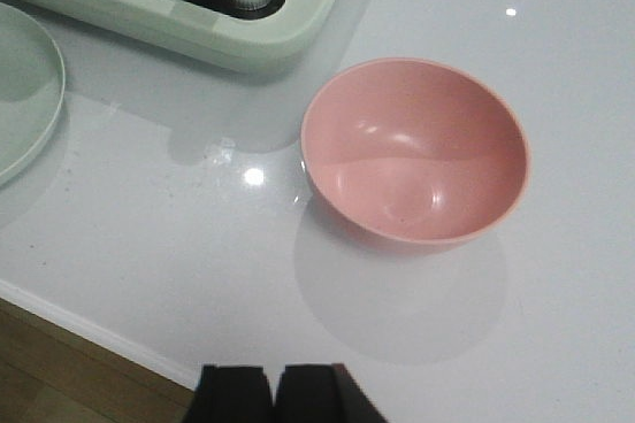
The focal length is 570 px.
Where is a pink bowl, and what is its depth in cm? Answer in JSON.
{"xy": [417, 151], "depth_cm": 38.1}
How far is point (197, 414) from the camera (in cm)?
9.5
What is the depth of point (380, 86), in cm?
36.3
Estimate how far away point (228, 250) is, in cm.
36.6
